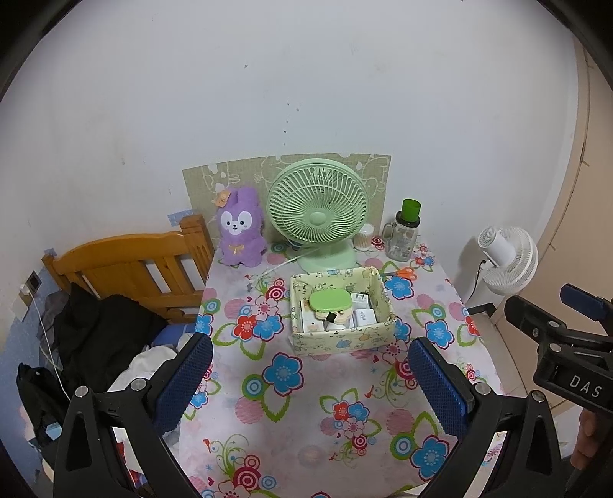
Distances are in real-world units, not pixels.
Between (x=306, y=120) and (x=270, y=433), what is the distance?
698 millimetres

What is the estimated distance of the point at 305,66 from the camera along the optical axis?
1.341ft

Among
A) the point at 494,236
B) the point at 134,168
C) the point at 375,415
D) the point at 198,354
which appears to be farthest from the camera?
the point at 494,236

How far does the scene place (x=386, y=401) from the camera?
0.387 meters

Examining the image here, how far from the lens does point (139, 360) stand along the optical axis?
1.902 feet

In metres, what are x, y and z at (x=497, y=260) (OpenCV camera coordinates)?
(0.718, -0.028, 0.682)

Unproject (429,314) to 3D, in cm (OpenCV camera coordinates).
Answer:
(30.6, 11.8, 53.2)

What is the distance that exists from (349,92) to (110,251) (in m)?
0.926

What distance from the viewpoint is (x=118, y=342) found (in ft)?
1.992

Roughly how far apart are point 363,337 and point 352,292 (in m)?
0.149

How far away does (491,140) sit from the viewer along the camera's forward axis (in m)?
0.540

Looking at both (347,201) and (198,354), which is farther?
(347,201)

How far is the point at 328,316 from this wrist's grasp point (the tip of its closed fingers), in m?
0.348

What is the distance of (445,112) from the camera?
493 mm

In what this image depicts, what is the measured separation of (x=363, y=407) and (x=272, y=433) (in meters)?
0.177

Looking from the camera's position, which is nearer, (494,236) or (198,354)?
(198,354)

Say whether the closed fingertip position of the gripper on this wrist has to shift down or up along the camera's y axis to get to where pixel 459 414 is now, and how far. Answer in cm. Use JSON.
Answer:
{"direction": "down", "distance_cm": 1.6}

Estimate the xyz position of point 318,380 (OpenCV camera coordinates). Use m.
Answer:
(0.020, 0.225, 0.430)

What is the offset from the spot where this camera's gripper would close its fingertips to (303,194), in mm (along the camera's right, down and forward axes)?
(-10, -173, 301)

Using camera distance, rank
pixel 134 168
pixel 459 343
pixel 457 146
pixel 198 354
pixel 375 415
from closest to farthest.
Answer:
pixel 198 354 → pixel 375 415 → pixel 459 343 → pixel 134 168 → pixel 457 146

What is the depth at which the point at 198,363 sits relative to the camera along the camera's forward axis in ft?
0.297

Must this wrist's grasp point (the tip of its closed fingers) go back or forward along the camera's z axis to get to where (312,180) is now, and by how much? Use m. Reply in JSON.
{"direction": "forward", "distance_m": 0.289}

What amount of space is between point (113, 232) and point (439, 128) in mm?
1139

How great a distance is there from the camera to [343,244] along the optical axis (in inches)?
27.78

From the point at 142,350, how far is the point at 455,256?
134.7cm

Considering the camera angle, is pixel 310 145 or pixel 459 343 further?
pixel 310 145

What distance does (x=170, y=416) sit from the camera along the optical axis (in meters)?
0.062
